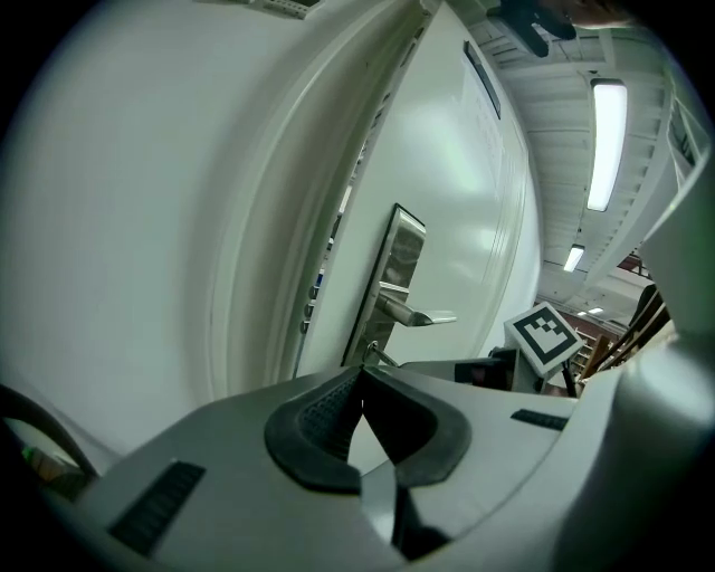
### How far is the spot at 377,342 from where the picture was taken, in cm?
The spot at 377,342 sits about 23.8 centimetres away.

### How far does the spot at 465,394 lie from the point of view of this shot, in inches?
It's 2.4 inches away.

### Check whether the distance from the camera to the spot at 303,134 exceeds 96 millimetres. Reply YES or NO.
YES.

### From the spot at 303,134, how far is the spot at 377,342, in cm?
Roughly 29.4 centimetres.

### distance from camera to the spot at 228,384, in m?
The spot at 228,384 sits about 0.190 metres away.

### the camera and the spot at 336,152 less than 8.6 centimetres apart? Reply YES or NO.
NO.

